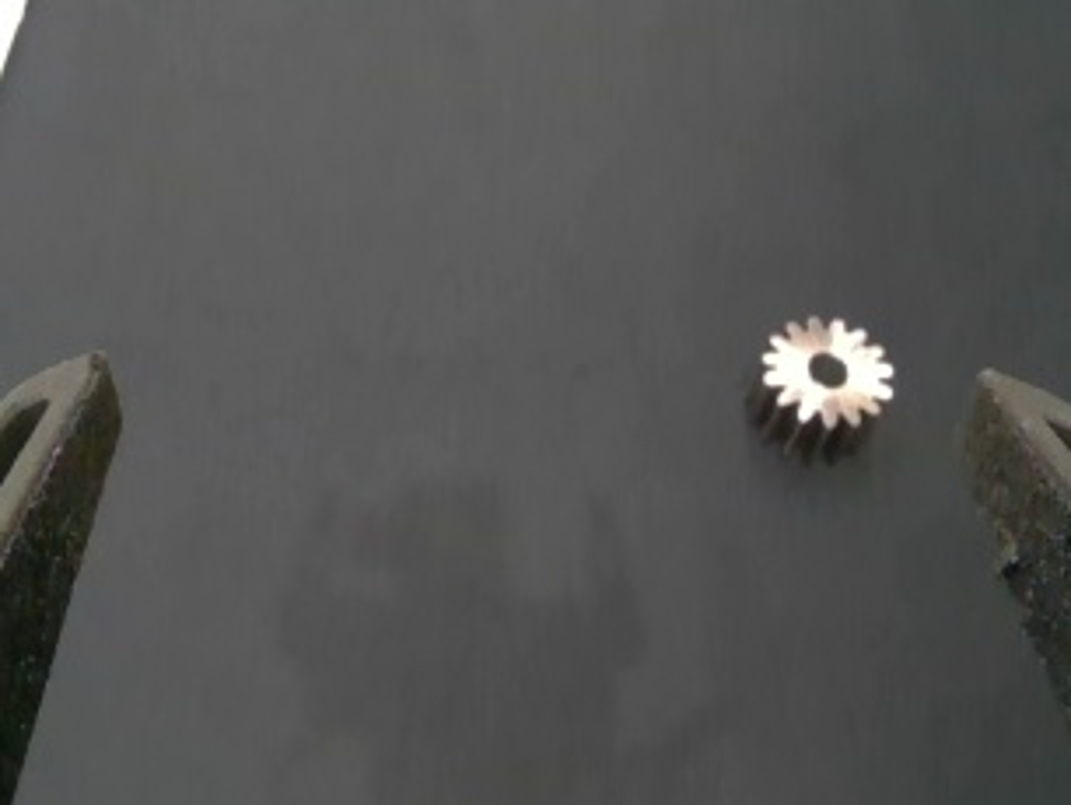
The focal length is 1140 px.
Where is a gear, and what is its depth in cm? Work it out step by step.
Pixel: (820, 393)
Edge pixels: (769, 433), (865, 336)
Size in the image = √((865 - 769)² + (433 - 336)²) = 136 px
Physical size ≈ 5.3 cm
Distance = focal length × physical size / size in the image = 1140 × 5.3 / 136 = 44.4 cm
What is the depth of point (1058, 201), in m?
0.526
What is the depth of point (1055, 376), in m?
0.478
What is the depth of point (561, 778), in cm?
39.4
